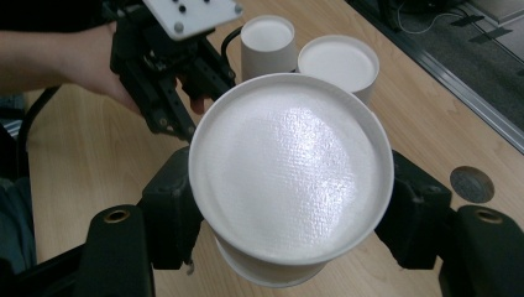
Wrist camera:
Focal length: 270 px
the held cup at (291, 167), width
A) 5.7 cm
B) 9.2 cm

A

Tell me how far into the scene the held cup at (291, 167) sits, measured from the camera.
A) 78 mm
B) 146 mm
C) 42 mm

A

